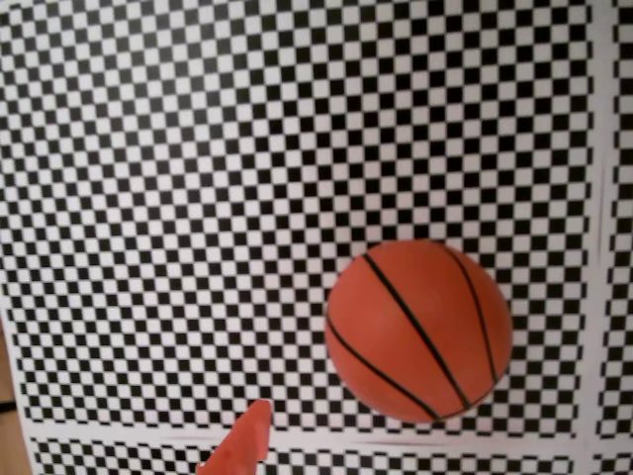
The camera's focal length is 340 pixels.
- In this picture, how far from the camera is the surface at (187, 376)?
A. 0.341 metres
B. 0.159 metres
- B. 0.159 metres
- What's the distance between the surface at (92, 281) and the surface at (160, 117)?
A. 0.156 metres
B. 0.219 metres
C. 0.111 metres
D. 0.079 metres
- D. 0.079 metres
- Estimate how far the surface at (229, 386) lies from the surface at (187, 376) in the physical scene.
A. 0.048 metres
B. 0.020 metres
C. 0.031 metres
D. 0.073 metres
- B. 0.020 metres
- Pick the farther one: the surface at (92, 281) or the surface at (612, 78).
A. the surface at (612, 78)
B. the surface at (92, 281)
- B. the surface at (92, 281)
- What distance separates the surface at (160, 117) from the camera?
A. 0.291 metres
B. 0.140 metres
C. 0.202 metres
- B. 0.140 metres
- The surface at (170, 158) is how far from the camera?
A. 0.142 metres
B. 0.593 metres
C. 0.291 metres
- A. 0.142 metres
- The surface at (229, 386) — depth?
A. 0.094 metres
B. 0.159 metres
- B. 0.159 metres
